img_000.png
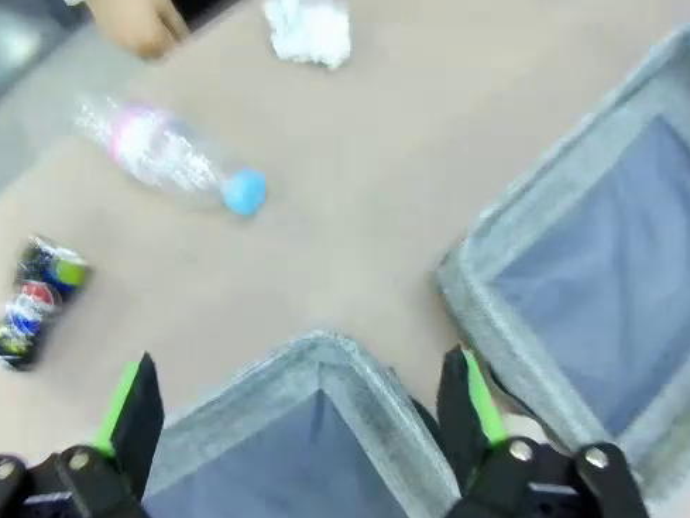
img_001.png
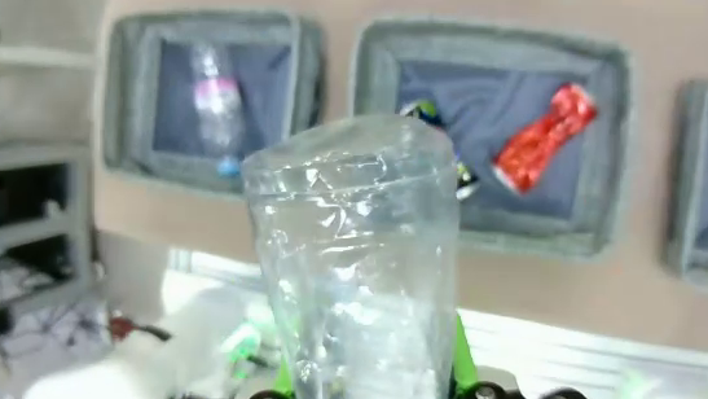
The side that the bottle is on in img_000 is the left.
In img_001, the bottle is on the left.
